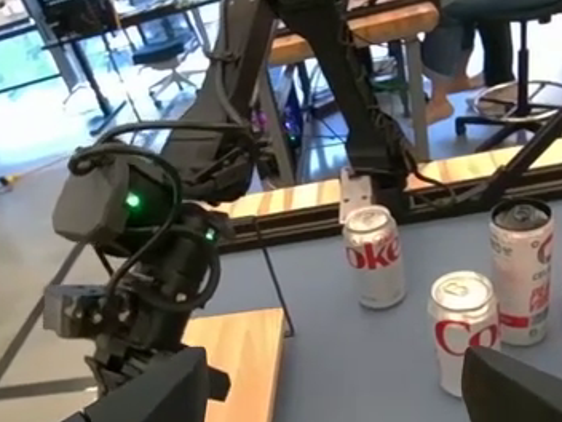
Suppose the silver can at (462, 306) is rotated so it points at the silver-topped can at (372, 258). Does it then point right or left in the camera's view?
Options: left | right
left
To switch this shot from landscape to portrait, suppose you rotate it a quarter turn to the left, counterclockwise. Would the silver-topped can at (372, 258) then sit above or below the silver can at (462, 306)?
Options: below | above
below
